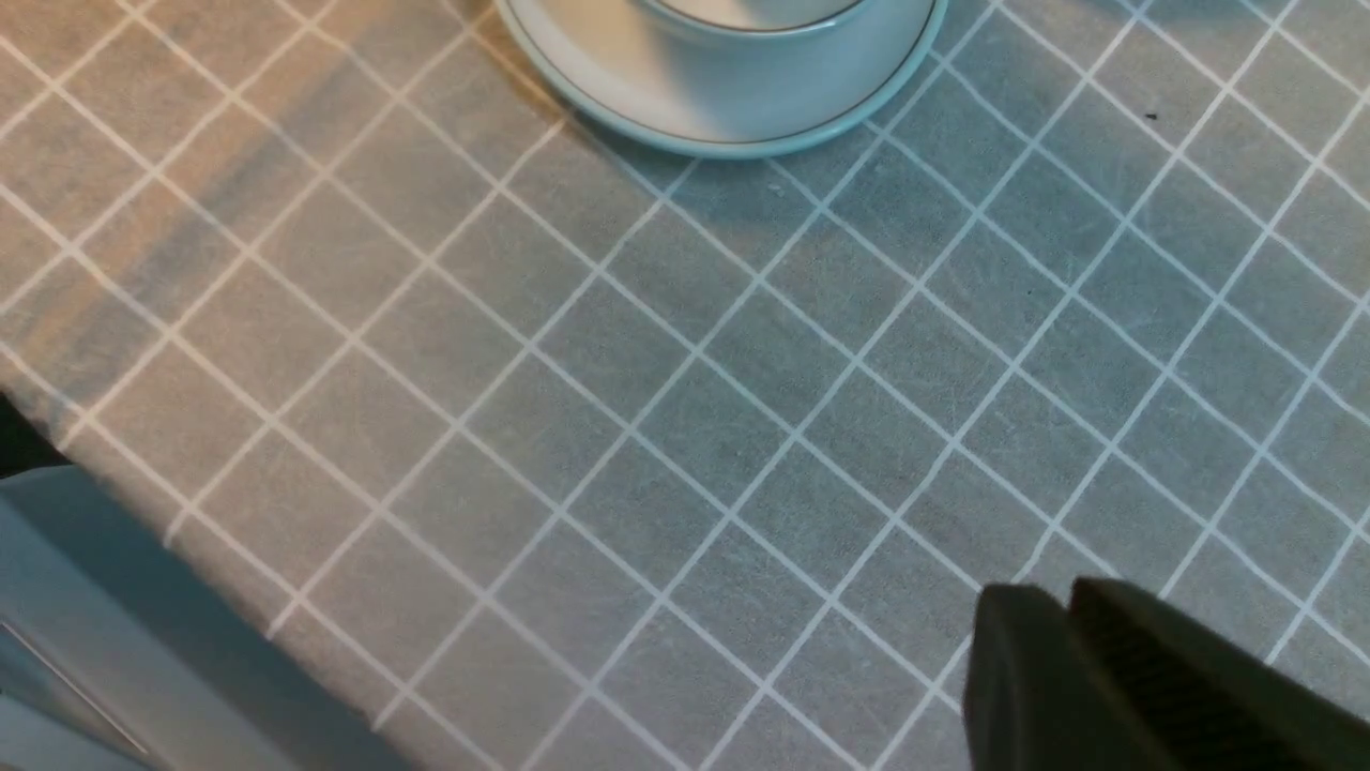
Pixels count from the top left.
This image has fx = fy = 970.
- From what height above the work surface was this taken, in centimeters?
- 35.4 cm
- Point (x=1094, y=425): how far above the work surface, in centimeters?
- 0.0 cm
